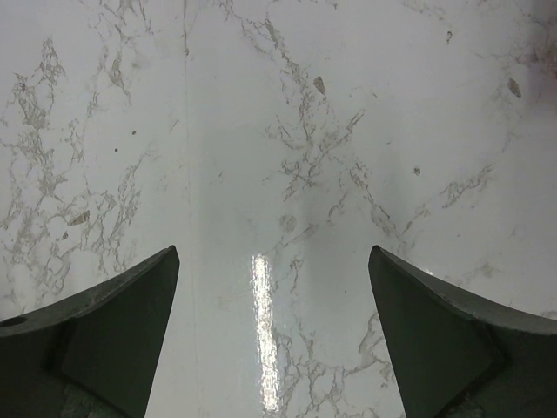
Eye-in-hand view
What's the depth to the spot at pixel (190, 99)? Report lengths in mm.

I'd estimate 284 millimeters.

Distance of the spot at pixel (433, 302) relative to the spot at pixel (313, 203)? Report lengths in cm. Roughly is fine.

roughly 16 centimeters

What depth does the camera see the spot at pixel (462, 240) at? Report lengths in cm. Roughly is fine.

22 centimeters or so.

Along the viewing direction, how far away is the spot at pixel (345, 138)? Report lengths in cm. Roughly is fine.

Its depth is about 25 centimeters.

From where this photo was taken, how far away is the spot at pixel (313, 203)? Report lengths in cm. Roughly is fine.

Around 25 centimeters.

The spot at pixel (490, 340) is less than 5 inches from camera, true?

Yes.

